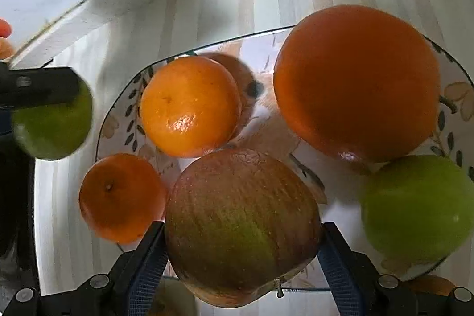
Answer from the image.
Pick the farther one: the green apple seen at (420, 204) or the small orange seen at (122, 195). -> Probably the small orange.
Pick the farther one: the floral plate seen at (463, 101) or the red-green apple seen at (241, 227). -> Probably the floral plate.
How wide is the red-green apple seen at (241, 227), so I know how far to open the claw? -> Somewhere near 5.8 cm.
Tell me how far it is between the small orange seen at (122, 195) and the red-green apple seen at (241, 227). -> approx 10.2 cm
